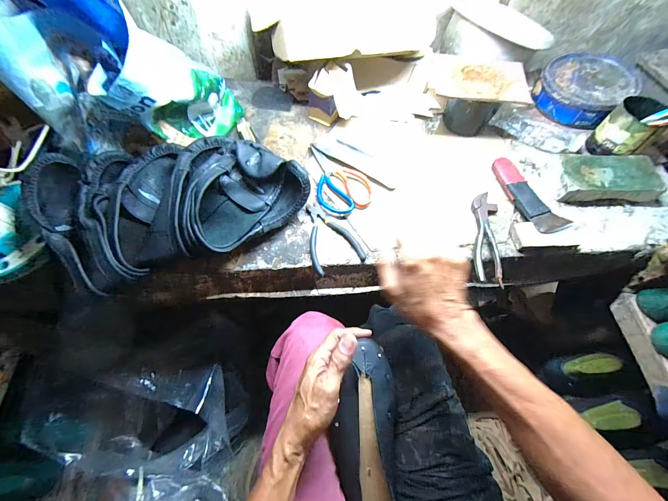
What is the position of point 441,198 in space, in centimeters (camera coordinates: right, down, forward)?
(21.1, -10.2, 56.4)

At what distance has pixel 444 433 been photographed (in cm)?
39.6

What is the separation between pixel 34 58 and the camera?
40.5 cm

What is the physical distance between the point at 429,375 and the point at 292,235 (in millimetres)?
318

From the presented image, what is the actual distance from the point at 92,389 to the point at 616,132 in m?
1.297

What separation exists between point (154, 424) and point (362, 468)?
2.382 ft

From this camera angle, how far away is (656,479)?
53.5cm

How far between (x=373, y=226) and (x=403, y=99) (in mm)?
365

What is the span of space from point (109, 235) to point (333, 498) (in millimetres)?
479

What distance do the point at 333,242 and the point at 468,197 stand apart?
10.98 inches

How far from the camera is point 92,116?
1.522 ft

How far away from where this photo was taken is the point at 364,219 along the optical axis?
54.0 cm

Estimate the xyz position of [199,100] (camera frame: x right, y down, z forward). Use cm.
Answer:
(-23.7, -26.5, 50.8)

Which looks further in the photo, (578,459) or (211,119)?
(211,119)

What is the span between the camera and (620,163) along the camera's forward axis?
1.823 ft

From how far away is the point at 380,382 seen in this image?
0.392 metres

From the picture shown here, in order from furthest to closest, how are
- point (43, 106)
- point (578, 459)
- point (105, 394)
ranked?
point (105, 394)
point (43, 106)
point (578, 459)

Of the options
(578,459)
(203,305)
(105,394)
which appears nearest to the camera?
(578,459)

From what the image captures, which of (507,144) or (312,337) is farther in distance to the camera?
(507,144)

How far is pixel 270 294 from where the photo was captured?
0.523 meters

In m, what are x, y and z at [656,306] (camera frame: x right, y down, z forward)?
(0.600, 0.104, 0.534)

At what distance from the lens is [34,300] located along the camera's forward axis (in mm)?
541

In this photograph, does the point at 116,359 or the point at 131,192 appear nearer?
the point at 131,192
